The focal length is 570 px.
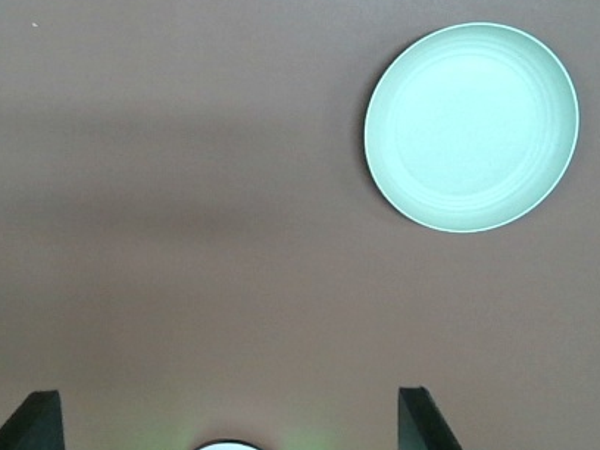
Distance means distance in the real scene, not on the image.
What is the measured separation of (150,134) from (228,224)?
13.6cm

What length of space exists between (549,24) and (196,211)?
432mm

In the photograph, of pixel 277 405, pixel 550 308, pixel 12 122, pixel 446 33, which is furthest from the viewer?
pixel 277 405

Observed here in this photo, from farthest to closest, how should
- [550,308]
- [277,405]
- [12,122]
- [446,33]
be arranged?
[277,405]
[550,308]
[12,122]
[446,33]

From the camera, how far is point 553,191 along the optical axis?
65.0cm

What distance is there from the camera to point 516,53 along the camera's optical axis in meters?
0.595

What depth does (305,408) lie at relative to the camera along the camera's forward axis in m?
0.744

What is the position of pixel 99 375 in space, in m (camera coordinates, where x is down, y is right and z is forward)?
(0.194, -0.260, 0.732)

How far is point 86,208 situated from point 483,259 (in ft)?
1.540

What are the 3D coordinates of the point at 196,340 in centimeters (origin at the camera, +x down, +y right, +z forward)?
(14.4, -13.0, 71.4)

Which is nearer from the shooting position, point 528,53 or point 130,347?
point 528,53

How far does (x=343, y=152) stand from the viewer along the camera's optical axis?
637 millimetres

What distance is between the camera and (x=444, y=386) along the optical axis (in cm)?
73.2

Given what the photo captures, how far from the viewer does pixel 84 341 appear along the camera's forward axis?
28.21 inches

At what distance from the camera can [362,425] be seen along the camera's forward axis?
752 mm

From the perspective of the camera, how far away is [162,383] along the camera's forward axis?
2.411ft

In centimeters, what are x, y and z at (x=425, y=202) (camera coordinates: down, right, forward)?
(-2.6, 14.0, 64.6)

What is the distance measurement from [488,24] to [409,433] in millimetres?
531

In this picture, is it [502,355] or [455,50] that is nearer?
[455,50]

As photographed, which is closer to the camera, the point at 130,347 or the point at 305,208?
the point at 305,208

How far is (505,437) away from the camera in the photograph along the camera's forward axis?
2.478 ft

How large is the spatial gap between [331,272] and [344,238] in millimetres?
45

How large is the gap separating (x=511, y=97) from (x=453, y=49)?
82mm
